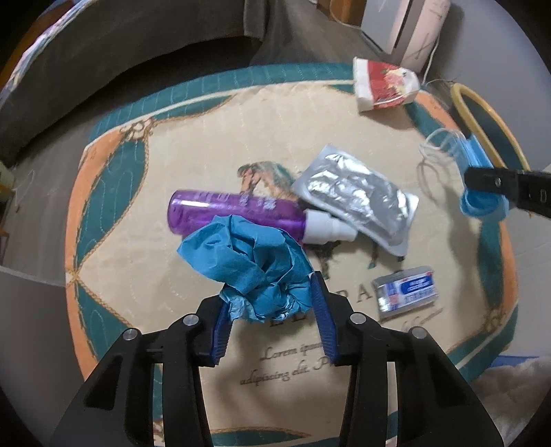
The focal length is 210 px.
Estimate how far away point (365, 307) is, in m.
0.135
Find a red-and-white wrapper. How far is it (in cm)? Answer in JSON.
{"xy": [381, 84], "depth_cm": 17.6}
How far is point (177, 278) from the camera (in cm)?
13.9
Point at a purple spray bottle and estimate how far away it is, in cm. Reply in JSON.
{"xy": [192, 210], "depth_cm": 12.4}
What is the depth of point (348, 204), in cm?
13.8
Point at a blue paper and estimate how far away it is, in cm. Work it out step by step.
Position in the image: (262, 266)
Edges: (220, 295), (291, 238)
Apparent size = √((291 - 220)² + (295 - 238)²) = 91 px
Physical size ≈ 4.4 cm
Distance from the camera = focal length · physical size / apparent size = 210 · 4.4 / 91 = 10.2 cm
